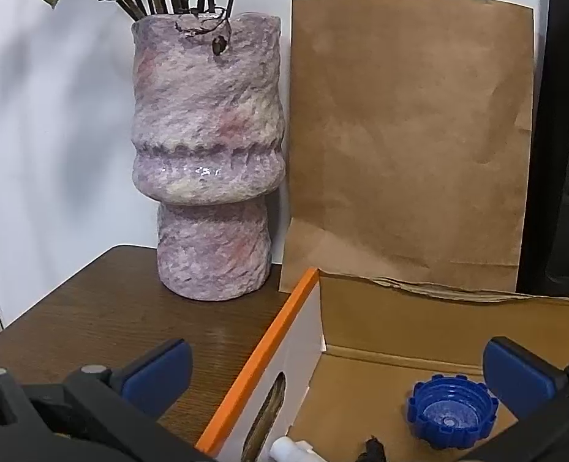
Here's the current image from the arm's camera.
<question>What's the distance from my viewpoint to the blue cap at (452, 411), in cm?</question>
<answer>24.0 cm</answer>
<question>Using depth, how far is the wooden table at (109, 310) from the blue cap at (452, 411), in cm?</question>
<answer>29.5 cm</answer>
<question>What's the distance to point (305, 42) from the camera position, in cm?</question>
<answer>37.0 cm</answer>
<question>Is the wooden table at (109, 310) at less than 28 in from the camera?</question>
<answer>yes</answer>
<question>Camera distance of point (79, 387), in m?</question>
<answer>0.087 m</answer>
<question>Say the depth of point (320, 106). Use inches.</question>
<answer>14.8 in</answer>
